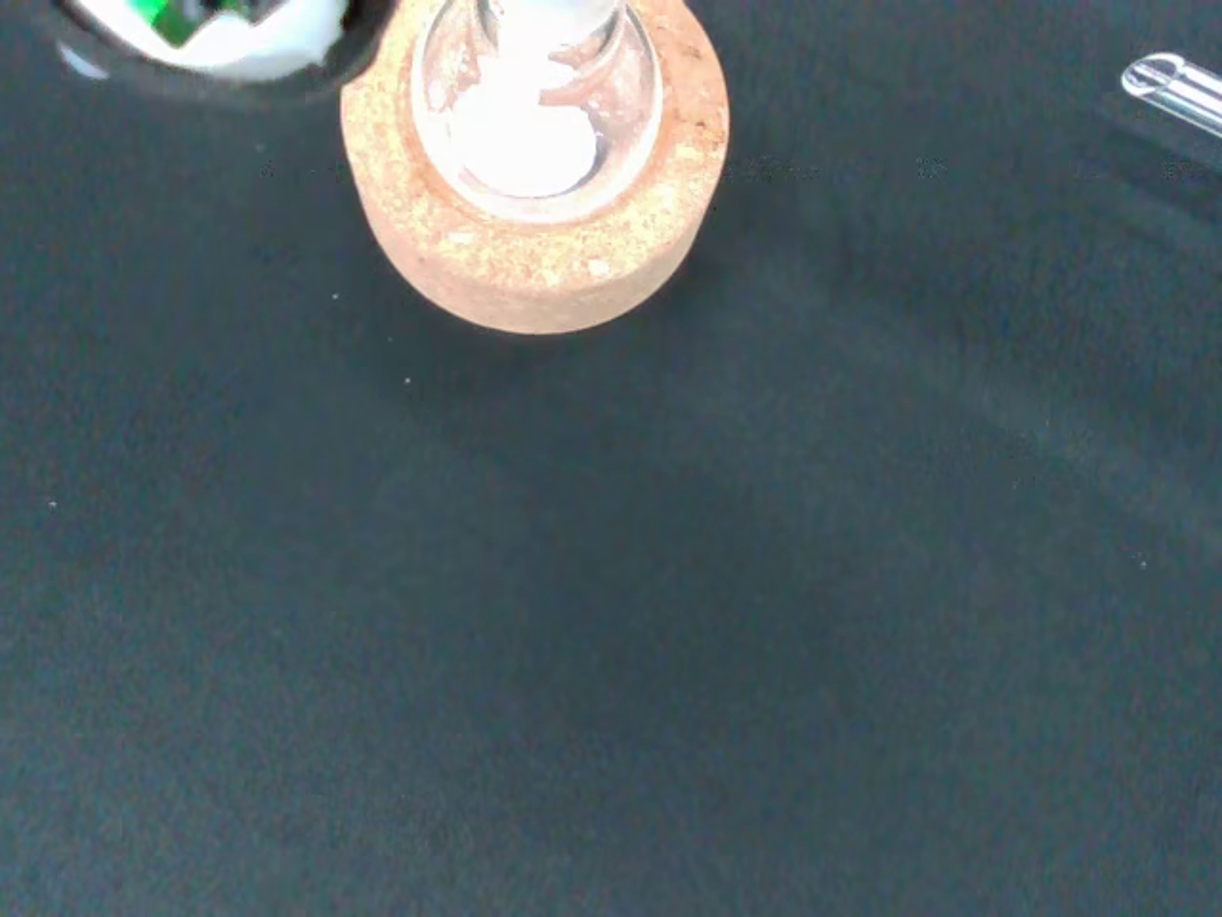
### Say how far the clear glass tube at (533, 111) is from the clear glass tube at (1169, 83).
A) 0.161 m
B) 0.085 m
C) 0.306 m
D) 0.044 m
A

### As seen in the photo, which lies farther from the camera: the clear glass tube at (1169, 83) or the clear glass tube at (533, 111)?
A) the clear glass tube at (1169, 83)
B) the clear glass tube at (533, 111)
A

